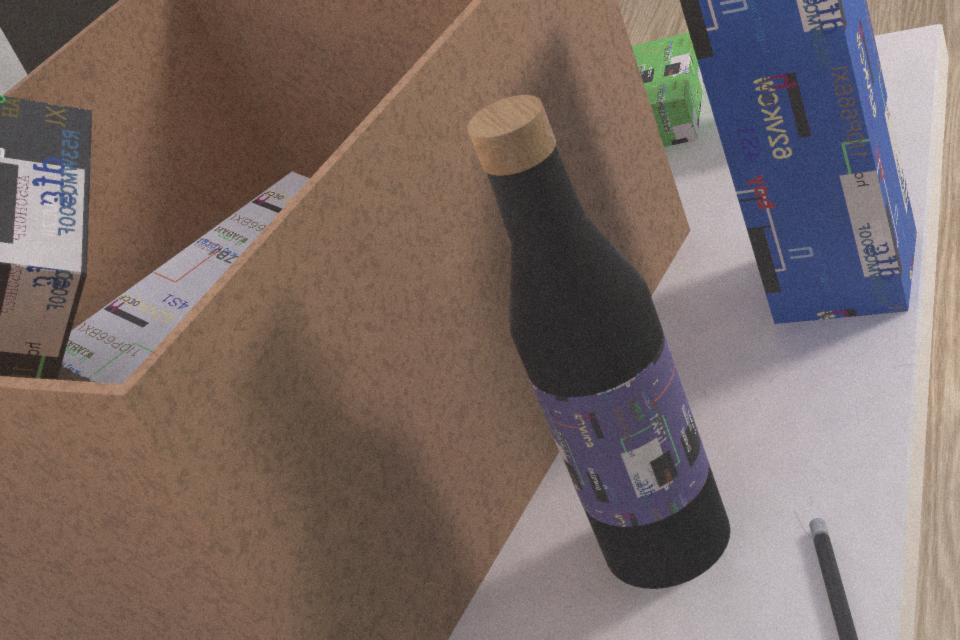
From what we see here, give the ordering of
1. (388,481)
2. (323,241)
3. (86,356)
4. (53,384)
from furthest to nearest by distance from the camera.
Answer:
(86,356), (388,481), (323,241), (53,384)

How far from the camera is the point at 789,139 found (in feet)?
2.303

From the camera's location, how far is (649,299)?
0.593 m

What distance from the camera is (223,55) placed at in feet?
3.132

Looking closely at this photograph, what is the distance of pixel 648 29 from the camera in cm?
268.7

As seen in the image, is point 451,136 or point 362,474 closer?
point 362,474

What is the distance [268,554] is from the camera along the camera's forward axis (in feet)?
1.863

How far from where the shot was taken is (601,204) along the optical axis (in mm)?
785

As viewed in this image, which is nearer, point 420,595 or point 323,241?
point 323,241

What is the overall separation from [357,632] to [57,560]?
0.430ft

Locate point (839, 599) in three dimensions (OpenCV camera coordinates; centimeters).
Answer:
(14.9, 11.6, 60.2)

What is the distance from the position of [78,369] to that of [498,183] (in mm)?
314

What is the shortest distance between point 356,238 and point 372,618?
0.535 feet

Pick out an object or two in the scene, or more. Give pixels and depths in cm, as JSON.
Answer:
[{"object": "bottle", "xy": [599, 363], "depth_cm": 58.1}]

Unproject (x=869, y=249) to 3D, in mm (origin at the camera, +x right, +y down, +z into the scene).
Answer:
(195, -35, 728)

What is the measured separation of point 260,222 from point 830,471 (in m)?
0.374

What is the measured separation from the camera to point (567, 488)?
2.387ft

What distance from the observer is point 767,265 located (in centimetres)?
75.2
